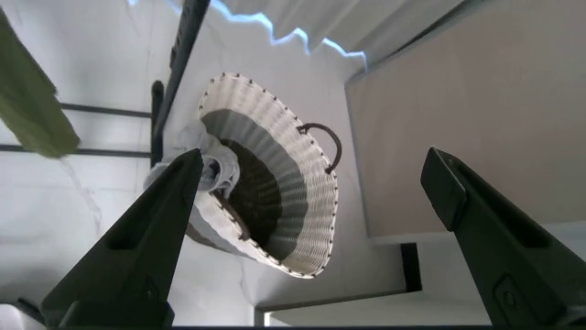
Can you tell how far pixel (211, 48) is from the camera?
120.8cm
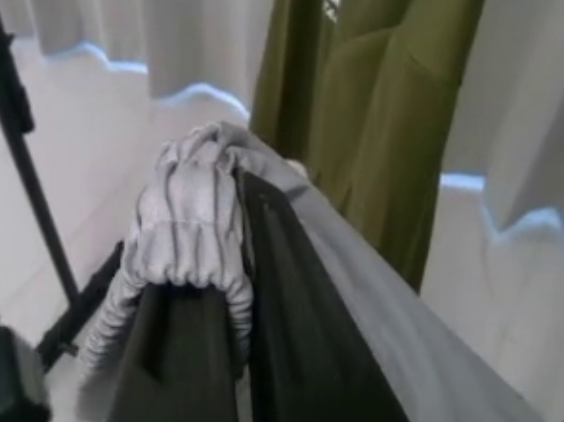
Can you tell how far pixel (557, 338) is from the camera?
114.3cm
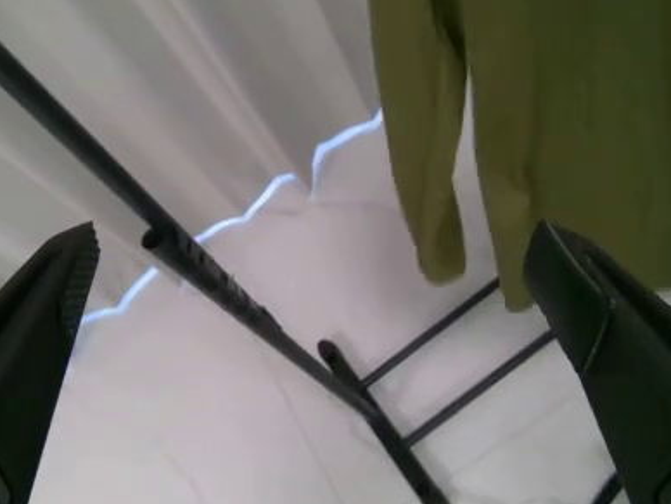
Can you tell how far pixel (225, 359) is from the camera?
128.1cm
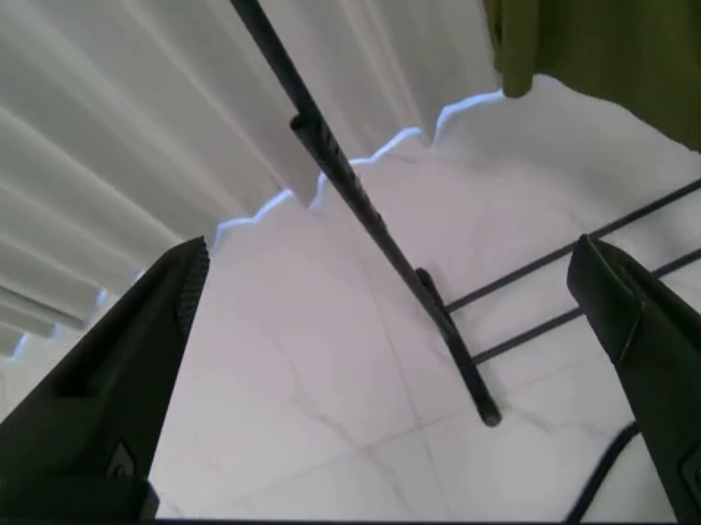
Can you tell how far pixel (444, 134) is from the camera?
139.9cm
